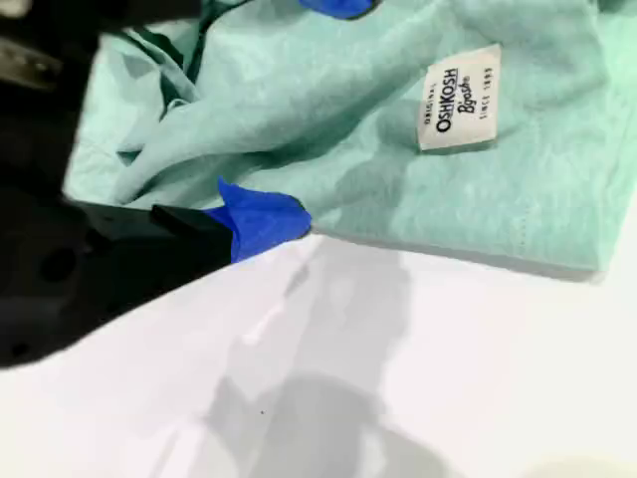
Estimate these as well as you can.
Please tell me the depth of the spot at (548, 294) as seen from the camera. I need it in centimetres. Its depth is about 9.4 cm.
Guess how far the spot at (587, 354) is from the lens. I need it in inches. Roughly 3.4 in from the viewpoint.
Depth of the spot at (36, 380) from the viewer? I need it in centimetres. Roughly 18.5 cm.
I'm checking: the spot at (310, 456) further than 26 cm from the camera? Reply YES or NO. NO
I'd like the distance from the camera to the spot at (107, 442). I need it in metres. About 0.146 m from the camera.
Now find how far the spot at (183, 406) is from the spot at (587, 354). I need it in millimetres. 121 mm or so.
